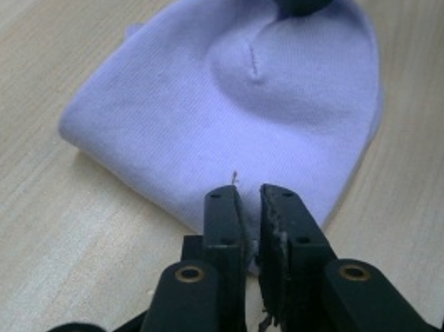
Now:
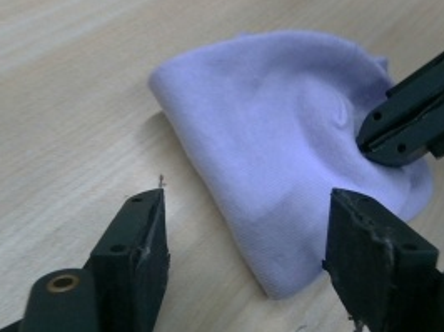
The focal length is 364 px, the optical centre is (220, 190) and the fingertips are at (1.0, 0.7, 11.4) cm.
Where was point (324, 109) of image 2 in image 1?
[238, 71]
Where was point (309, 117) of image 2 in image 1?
[230, 86]
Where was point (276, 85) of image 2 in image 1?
[187, 69]
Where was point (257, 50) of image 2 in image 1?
[145, 47]
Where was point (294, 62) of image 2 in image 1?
[195, 34]
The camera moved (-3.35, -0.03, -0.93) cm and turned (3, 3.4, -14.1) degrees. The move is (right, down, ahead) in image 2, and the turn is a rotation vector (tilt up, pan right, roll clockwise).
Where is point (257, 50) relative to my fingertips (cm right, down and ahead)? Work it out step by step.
Match in image 1: (145, 47)
Lens distortion: small
Without the rotation = (145, 47) rotated by (-3, -3.4, 14.1) degrees = (159, 51)
Shift in x = 159 - 257 = -98 px
Pixels from centre = 159 - 220 = -61 px
Depth = (focal length × move right - pixels from centre × move ahead) / shift = (364 × (-3.35) - (-61) × (-0.93)) / (-98) = (-1219.4 - 56.73) / (-98) = -1276.13 / (-98) = 13.0 cm
Right of the camera = (x - centre x) × depth / focal length = (257 - 220) × 13.0 / 364 = 1.3 cm
Down from the camera = (y - centre y) × depth / focal length = (50 - 190) × 13.0 / 364 = -5.0 cm
From the fingertips = (right, down, depth) - fingertips = (1.3, -5.0, 13.0) - (1.0, 0.7, 11.4) = (0.3, -5.7, 1.6) cm
Between the fingers? no
